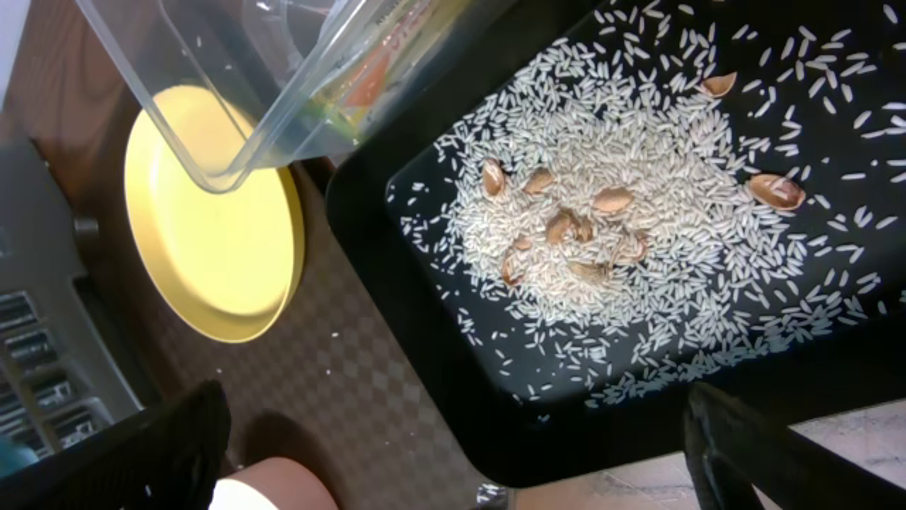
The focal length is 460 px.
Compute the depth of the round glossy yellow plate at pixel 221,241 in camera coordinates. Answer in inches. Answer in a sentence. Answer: The camera's distance to the round glossy yellow plate at pixel 221,241 comes out to 13.8 in.
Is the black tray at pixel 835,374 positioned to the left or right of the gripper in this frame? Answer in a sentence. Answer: The black tray at pixel 835,374 is positioned to the gripper's right.
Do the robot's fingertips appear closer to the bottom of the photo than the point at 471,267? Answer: Yep.
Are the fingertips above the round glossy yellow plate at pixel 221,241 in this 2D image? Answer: Nope.
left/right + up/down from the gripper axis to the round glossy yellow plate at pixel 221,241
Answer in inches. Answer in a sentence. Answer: Aligning the claw with the round glossy yellow plate at pixel 221,241 in the gripper frame takes 6.9 in to the left and 2.6 in down.
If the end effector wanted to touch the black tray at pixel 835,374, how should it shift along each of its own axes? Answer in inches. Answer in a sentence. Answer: The fingertips will meet the black tray at pixel 835,374 after a gripper-frame move of 5.9 in to the right, 1.7 in down and 2.7 in forward.
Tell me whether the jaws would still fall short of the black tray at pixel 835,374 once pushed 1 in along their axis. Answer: yep
